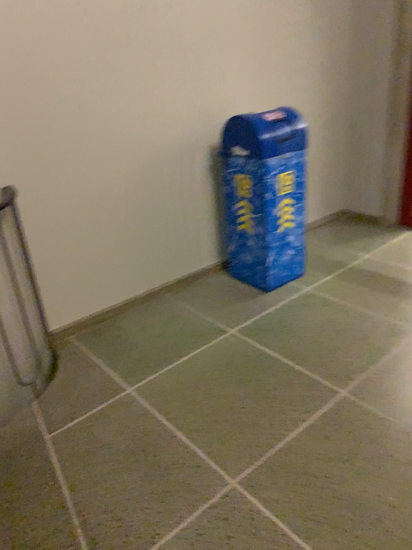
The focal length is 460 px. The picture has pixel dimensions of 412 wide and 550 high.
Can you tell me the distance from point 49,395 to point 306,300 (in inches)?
61.0

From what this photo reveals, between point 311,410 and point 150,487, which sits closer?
point 150,487

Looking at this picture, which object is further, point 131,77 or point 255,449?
point 131,77

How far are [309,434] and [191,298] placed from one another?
1307 millimetres

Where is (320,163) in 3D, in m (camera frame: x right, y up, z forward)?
(0.93, 0.85, 3.68)

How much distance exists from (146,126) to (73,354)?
133cm

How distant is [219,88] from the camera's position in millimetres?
2869

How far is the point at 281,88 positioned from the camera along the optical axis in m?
3.17

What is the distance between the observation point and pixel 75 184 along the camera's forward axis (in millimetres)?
2459

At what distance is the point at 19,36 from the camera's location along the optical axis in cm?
211

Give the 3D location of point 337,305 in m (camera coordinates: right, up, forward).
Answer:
(0.78, -0.21, 2.70)

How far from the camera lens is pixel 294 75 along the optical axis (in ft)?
10.6

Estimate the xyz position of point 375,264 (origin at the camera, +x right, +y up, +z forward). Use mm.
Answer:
(1173, 33, 3137)

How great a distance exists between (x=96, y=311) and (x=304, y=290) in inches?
51.3

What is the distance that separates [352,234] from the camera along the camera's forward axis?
3.66m

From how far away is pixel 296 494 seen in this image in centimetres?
158

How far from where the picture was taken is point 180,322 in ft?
8.80

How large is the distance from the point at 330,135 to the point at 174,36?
1.62 metres

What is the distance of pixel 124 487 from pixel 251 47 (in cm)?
265

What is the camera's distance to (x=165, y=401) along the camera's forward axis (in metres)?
2.08

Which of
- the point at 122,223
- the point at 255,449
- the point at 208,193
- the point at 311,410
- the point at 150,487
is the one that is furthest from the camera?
the point at 208,193

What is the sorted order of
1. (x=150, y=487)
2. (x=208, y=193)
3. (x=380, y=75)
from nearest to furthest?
(x=150, y=487), (x=208, y=193), (x=380, y=75)

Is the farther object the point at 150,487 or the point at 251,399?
the point at 251,399
